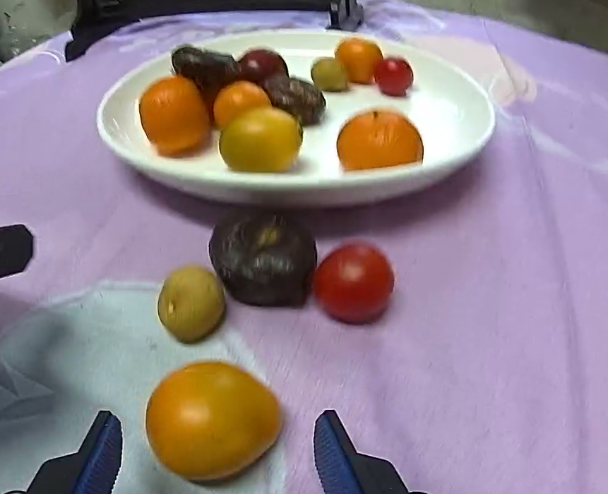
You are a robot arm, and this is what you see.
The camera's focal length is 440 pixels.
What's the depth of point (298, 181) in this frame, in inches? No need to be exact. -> 7 in
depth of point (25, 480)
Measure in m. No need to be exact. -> 0.11 m
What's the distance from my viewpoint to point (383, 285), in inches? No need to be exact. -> 6 in
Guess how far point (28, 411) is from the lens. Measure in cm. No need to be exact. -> 13 cm
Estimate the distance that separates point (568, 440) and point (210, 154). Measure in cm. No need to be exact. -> 23 cm
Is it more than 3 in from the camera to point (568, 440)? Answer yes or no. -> yes
